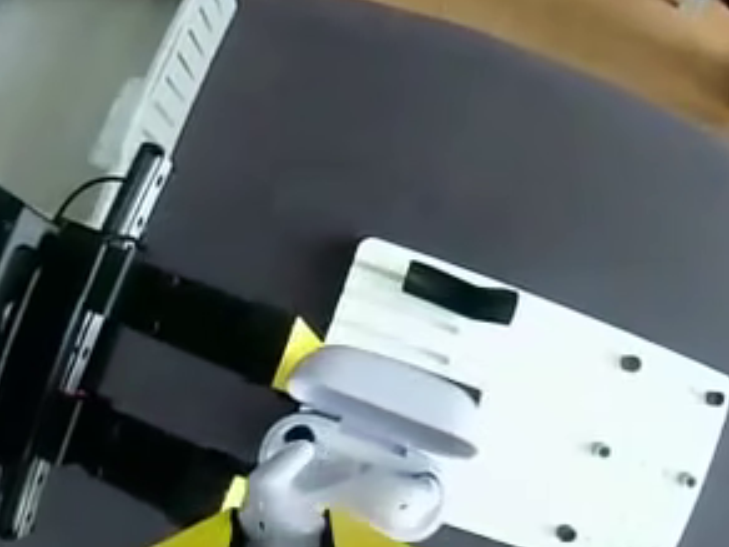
Is the point at 6,300 more than 23 cm from where the picture was taken? (yes/no) -> no
Please report the distance between the lens and the point at 453,345. -> 32.9 cm
I'm checking: the point at 378,410 further than 4.9 cm from the camera? (yes/no) -> yes
What's the straight distance from the point at 6,300 over to the point at 378,410? -> 10.6 cm
Depth of the point at 73,138 from the viewer? -> 37.9 cm
Depth estimate for the point at 106,413, please. -> 13.4 cm
Find the depth of the point at 380,433. -> 12.2 cm
